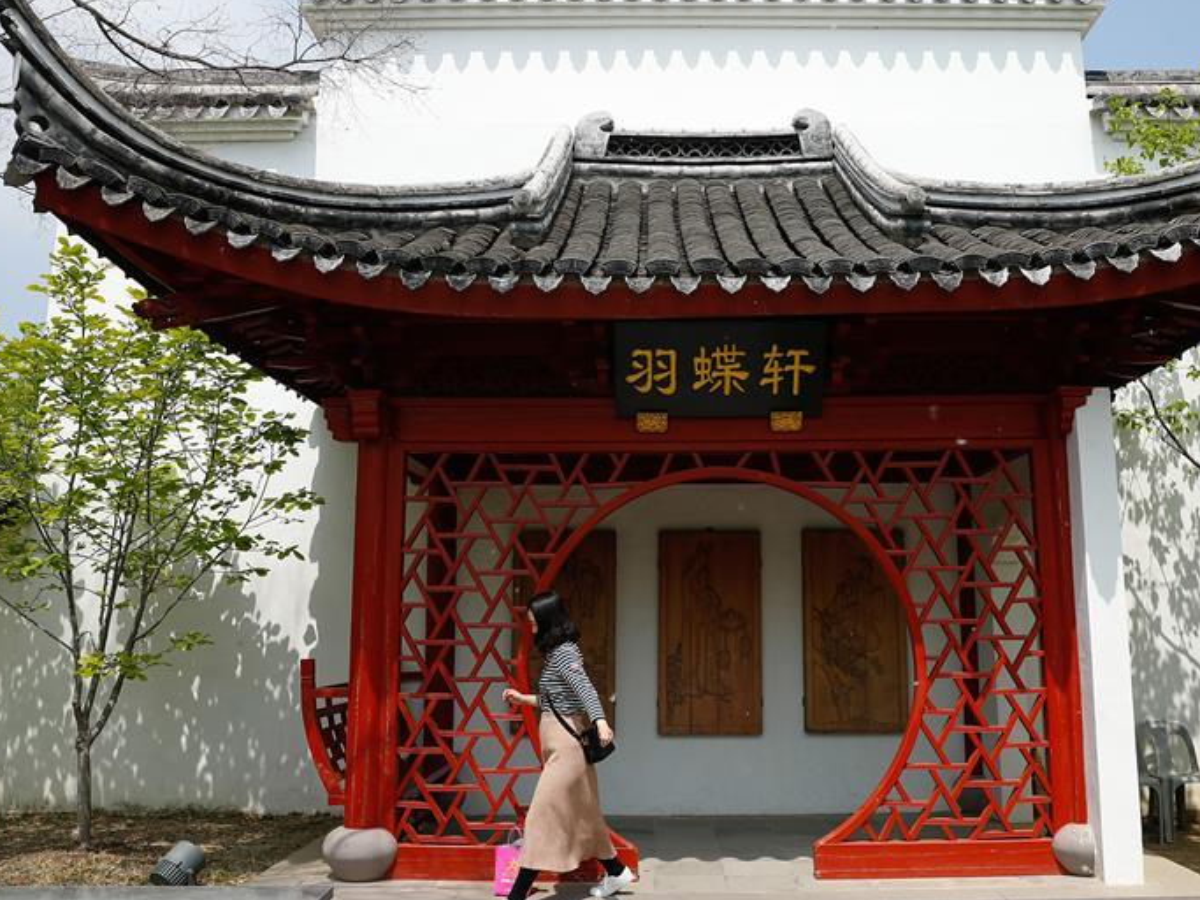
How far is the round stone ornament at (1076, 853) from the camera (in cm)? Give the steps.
Opposite edges: (1074, 822), (1074, 876)
Actual span ≈ 24.5 cm
Span in pixels = 876 − 822 = 54 px
Focal length ≈ 1090 px
Distance = focal length × actual span / span in pixels = 1090 × 24.5 / 54 = 494.5 cm
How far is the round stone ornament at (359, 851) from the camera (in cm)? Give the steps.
Opposite edges: (322, 853), (396, 853)
Actual span ≈ 33.7 cm
Span in pixels = 396 − 322 = 74 px
Distance = focal length × actual span / span in pixels = 1090 × 33.7 / 74 = 496.4 cm
